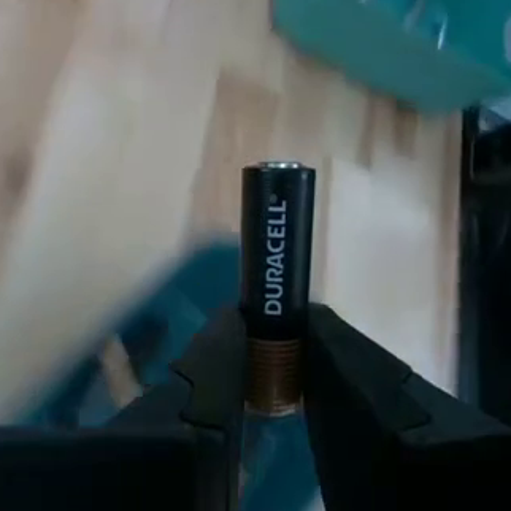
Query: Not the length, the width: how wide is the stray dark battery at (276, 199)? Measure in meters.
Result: 0.011 meters
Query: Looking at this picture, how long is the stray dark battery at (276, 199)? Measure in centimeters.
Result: 4.4 centimeters
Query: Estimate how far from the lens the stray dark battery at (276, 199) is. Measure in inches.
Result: 3.2 inches
